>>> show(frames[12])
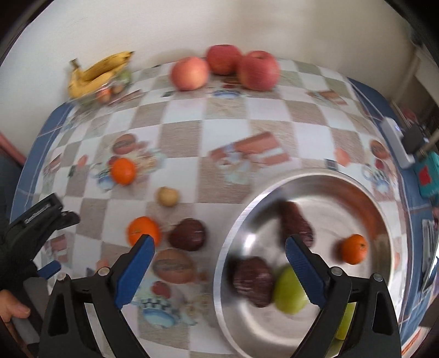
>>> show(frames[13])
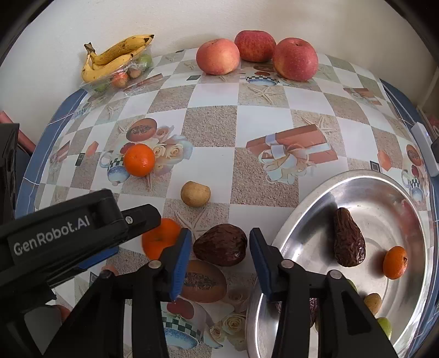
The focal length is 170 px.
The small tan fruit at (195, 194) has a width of 1.1 inches.
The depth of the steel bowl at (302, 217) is 4.6 inches.
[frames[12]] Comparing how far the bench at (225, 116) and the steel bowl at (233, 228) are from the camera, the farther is the bench.
